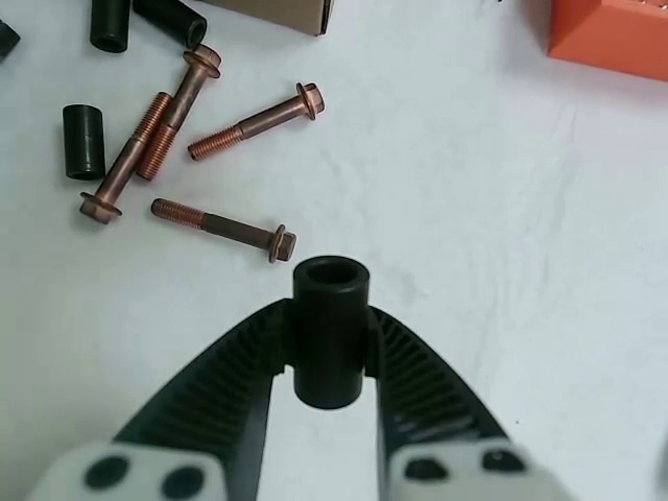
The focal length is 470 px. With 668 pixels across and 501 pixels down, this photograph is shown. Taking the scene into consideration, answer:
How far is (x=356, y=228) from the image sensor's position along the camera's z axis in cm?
25.3

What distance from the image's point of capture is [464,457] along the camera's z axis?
7.8 cm

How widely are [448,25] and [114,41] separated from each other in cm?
18.1

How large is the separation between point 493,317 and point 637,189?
0.375ft

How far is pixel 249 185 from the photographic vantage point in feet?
0.820

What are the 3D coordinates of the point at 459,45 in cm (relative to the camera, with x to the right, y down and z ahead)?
(6.6, -11.7, 26.9)

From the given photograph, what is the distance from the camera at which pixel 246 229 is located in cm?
23.7

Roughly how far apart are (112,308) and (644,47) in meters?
0.310

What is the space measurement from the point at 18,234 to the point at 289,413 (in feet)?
0.537

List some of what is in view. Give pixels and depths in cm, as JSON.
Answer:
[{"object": "held sleeve", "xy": [331, 297], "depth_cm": 12.3}]

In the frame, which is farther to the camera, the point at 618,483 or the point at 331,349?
the point at 618,483

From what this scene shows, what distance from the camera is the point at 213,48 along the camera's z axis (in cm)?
25.5

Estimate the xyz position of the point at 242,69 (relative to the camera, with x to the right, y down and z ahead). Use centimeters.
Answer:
(-5.5, -9.8, 25.6)

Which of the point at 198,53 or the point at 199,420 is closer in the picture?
the point at 199,420

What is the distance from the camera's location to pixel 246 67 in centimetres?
25.6

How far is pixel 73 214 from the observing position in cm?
24.0

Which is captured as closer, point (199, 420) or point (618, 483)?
point (199, 420)

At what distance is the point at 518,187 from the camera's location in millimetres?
264
